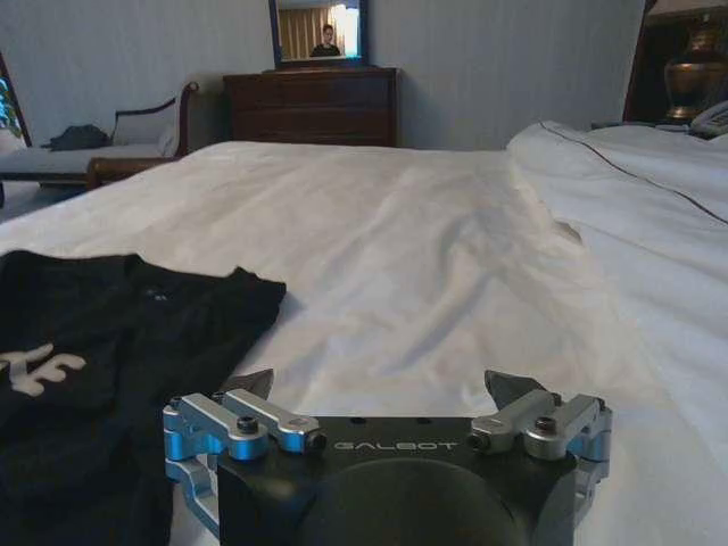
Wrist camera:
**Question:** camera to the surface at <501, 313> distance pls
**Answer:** 481 millimetres

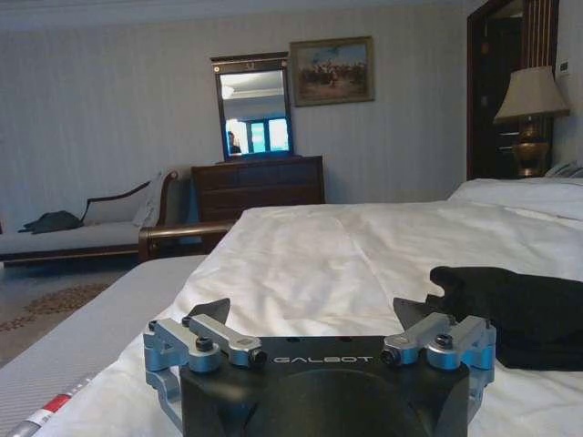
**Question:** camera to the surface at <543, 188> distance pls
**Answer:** 1257 millimetres

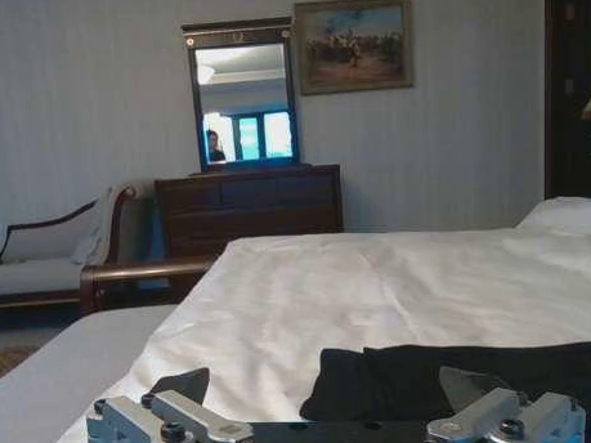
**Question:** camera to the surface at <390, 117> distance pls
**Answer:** 3702 millimetres

